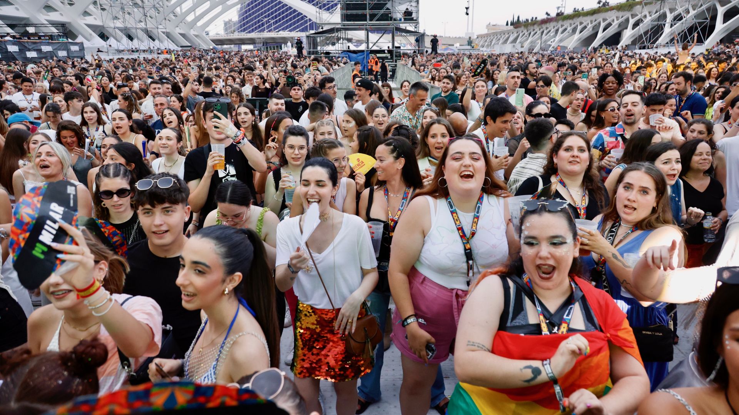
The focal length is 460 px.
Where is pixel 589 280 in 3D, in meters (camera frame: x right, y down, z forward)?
(1.23, 0.41, 2.57)

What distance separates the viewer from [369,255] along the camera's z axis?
281 centimetres

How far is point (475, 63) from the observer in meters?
16.1

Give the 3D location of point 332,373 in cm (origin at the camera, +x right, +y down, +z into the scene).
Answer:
(-22, 98, 271)

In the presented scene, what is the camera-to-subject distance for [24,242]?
1.31m

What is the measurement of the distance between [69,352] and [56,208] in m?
0.45

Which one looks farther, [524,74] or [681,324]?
[524,74]

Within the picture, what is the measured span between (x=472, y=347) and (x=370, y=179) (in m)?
2.36

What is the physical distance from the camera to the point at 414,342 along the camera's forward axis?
8.43 feet

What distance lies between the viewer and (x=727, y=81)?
855 cm

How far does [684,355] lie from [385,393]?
247 cm

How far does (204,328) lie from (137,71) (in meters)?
19.7

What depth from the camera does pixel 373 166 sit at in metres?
3.78

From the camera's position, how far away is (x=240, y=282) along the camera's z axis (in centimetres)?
205

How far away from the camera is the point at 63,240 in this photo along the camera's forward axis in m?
1.40

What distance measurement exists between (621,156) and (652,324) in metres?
2.16

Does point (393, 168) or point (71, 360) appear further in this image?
point (393, 168)

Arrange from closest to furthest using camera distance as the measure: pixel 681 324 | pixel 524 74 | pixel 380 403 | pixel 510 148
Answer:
pixel 380 403, pixel 681 324, pixel 510 148, pixel 524 74

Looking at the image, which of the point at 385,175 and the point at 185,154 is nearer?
the point at 385,175

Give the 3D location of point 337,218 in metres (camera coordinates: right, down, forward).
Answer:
(-0.20, 0.07, 2.85)

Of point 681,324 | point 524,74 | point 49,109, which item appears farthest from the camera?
point 524,74

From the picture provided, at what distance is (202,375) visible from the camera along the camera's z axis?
1.86m

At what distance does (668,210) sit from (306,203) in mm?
2165
